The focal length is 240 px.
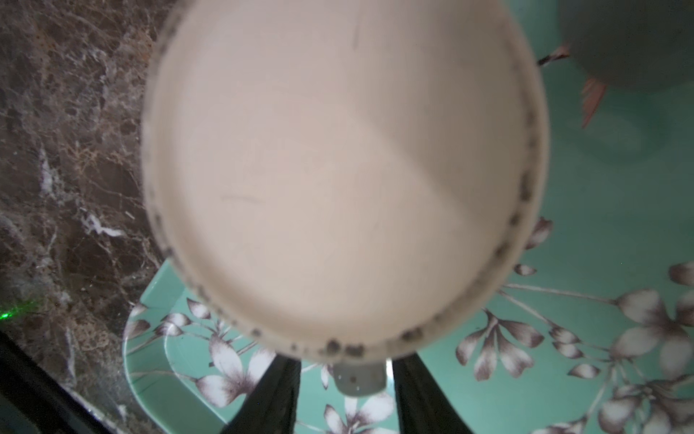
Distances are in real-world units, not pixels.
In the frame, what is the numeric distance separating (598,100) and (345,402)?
200mm

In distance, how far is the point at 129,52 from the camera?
0.477ft

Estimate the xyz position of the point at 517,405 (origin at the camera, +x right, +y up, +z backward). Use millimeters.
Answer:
(95, -98, -134)

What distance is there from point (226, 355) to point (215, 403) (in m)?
0.031

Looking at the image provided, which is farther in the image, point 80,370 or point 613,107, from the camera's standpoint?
point 80,370

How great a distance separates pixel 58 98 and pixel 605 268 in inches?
12.93

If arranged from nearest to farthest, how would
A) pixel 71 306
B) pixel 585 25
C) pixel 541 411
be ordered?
pixel 585 25
pixel 541 411
pixel 71 306

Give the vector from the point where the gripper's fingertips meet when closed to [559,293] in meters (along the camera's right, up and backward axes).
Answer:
(0.111, 0.013, -0.032)

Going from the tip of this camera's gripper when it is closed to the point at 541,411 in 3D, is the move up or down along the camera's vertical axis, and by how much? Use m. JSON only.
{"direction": "down", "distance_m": 0.049}

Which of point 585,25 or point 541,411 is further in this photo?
point 541,411

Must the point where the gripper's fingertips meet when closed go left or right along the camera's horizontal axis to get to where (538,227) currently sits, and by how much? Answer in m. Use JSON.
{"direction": "right", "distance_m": 0.099}

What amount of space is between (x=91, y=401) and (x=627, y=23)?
37.2cm

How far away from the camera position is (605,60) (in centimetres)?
11.4

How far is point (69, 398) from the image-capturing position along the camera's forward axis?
169 mm

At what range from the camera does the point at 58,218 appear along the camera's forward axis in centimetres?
15.9

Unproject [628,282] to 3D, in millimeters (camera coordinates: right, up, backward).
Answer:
(145, -32, -123)

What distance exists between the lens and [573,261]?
125 mm

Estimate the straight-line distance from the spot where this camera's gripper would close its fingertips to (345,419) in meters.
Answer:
0.080

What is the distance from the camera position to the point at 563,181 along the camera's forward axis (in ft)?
0.403

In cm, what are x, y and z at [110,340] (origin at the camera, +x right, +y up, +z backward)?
(-15.8, -7.8, -16.2)

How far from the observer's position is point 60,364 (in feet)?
0.548

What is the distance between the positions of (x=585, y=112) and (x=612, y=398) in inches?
5.52

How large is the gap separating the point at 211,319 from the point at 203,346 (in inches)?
0.70

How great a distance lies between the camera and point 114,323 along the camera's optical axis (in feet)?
0.528

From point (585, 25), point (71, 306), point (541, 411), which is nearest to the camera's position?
point (585, 25)

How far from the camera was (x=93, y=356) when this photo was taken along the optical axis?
0.164 m

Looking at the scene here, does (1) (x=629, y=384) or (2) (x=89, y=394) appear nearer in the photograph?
(1) (x=629, y=384)
